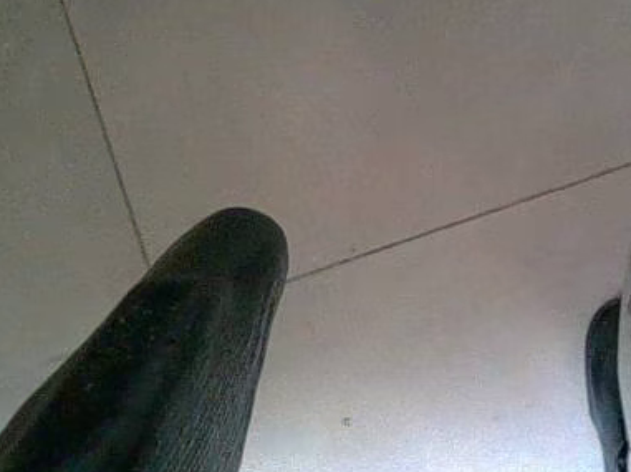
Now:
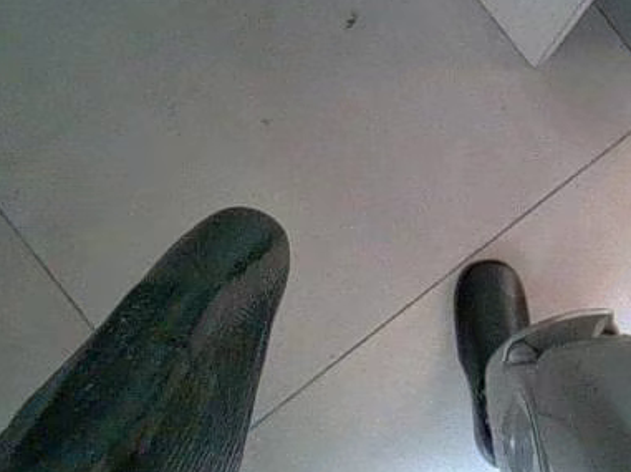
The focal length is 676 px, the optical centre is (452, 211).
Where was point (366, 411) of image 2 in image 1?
[372, 325]
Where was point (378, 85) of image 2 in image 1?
out of view
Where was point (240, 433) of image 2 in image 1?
on the gripper
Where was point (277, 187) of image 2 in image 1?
[360, 46]
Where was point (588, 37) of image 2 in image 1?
out of view
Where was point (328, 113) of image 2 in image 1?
out of view
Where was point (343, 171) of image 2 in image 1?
[439, 53]
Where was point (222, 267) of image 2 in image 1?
on the gripper
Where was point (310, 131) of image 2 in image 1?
out of view
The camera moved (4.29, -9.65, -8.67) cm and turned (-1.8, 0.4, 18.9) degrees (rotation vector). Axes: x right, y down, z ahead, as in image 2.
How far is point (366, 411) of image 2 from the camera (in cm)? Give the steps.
Match in image 1: (372, 325)
Lens distortion: small
With the camera's turn undone = (372, 325) rotated by (1.8, -0.4, -18.9) degrees = (405, 324)
Parallax in y = 324 − 411 = -87 px
Pixels from centre = 324 − 211 = 113 px
Depth = (focal length × move down − pixels from centre × move ahead) / parallax = (676 × (-9.65) − 113 × (-8.67)) / (-87) = (-6523.4 − (-979.71)) / (-87) = -5543.69 / (-87) = 63.7 cm
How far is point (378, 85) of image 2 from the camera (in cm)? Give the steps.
Match in image 1: out of view, so can't triangulate
Depth by eye ≈ 62.7 cm
